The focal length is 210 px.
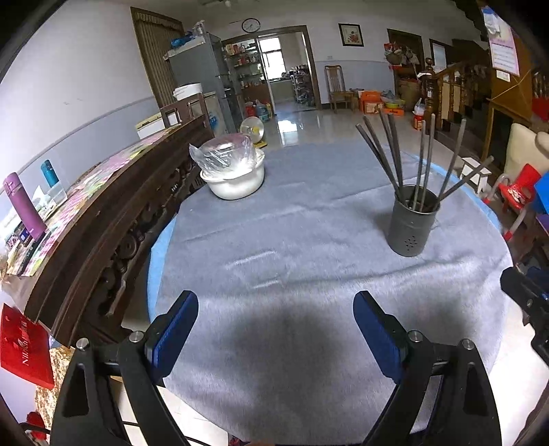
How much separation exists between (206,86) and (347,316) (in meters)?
2.834

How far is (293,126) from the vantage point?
3.055 meters

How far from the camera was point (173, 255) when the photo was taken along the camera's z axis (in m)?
0.424

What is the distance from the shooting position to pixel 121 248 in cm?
37.9

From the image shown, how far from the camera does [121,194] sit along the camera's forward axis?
37.6cm

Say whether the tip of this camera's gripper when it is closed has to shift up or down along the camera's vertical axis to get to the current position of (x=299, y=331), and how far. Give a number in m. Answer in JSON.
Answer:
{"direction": "down", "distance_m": 0.094}

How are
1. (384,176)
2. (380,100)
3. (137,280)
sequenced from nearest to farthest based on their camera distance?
1. (137,280)
2. (384,176)
3. (380,100)

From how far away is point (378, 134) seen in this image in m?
2.291

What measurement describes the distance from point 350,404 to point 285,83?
5169 mm

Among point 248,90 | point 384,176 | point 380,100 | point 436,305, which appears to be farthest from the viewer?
point 248,90

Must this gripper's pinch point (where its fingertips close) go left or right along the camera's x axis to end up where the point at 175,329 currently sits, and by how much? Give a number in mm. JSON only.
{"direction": "left", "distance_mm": 42}

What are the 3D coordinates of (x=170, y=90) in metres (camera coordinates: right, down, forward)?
(-1.262, -1.795, 1.912)

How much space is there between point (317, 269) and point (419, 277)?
0.567ft

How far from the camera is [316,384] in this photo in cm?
20.4

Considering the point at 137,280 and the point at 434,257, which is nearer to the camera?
the point at 434,257

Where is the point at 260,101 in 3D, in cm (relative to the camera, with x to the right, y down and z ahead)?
(-24.7, -263.8, 354.8)

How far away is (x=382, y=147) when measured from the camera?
0.612m

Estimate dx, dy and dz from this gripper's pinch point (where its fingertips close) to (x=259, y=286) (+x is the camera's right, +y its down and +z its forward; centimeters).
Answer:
(-2.2, 4.7, 19.9)

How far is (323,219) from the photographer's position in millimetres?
416

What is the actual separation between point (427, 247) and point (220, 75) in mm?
2852

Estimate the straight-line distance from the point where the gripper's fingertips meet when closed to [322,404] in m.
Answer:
0.179

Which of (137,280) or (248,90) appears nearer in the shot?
(137,280)

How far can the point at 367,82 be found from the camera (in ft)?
10.244

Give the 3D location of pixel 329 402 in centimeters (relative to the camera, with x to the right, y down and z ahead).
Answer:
(6.6, 19.4, 18.2)

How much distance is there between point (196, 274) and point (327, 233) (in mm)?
257

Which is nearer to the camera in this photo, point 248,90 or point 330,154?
point 330,154

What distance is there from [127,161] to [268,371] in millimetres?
578
